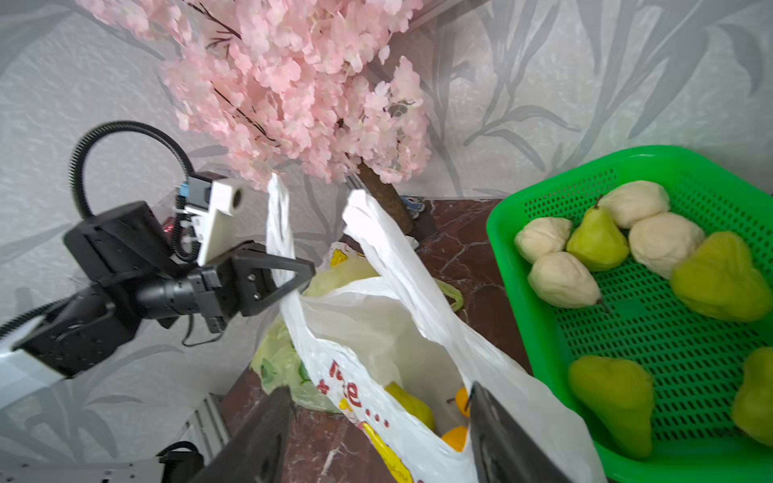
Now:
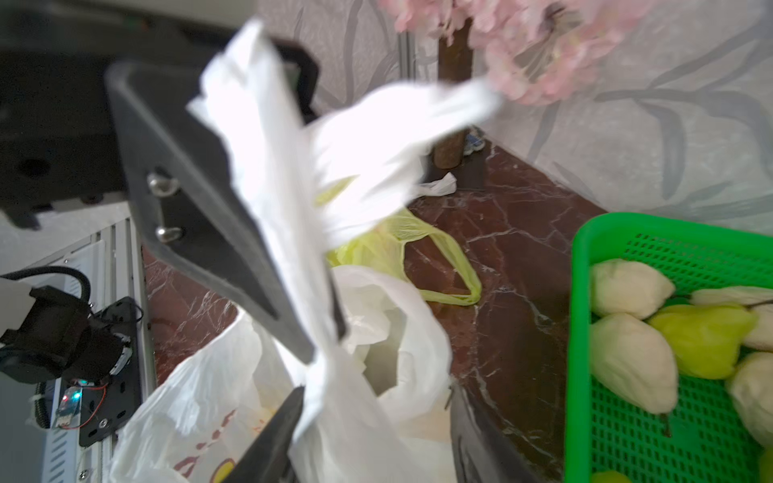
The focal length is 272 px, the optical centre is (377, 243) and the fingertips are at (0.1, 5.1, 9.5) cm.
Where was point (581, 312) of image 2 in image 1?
[505, 268]
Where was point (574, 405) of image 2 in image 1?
[519, 323]
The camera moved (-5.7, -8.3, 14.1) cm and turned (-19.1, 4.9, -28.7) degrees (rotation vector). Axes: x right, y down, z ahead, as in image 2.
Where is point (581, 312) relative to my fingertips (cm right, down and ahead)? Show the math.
Match in image 1: (505, 268)
Lens distortion: small
Without the rotation = (505, 268) rotated by (19.1, -4.9, 28.7) degrees = (473, 232)
Parallax in x = 473 - 581 = -108 px
Pixels from centre = 473 - 377 = 96 px
Depth = (focal length * move right - pixels from centre * move ahead) / parallax = (272 * (-5.7) - 96 * 14.1) / (-108) = (-1550.4 - 1353.6) / (-108) = -2904 / (-108) = 26.9 cm
Right of the camera ≈ 20.3 cm
Down from the camera ≈ 6.4 cm
Offset = (right, down, depth) - fingertips = (20.3, 6.4, 26.9) - (0.1, 5.1, 9.5) = (20.2, 1.3, 17.4) cm
If I closed now, would that point be between the fingertips? no
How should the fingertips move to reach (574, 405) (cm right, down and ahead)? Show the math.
Match in image 1: (519, 323)
Lens distortion: small
Without the rotation = (519, 323) rotated by (19.1, -4.9, 28.7) degrees = (454, 279)
Parallax in y = 279 - 405 = -126 px
Pixels from centre = 279 - 243 = 36 px
Depth = (focal length * move down - pixels from centre * move ahead) / parallax = (272 * (-8.3) - 36 * 14.1) / (-126) = (-2257.6 - 507.6) / (-126) = -2765.2 / (-126) = 21.9 cm
Right of the camera ≈ 15.9 cm
Down from the camera ≈ 12.2 cm
Offset = (right, down, depth) - fingertips = (15.9, 12.2, 21.9) - (0.1, 5.1, 9.5) = (15.8, 7.1, 12.4) cm
If I closed now, would that point be between the fingertips? no
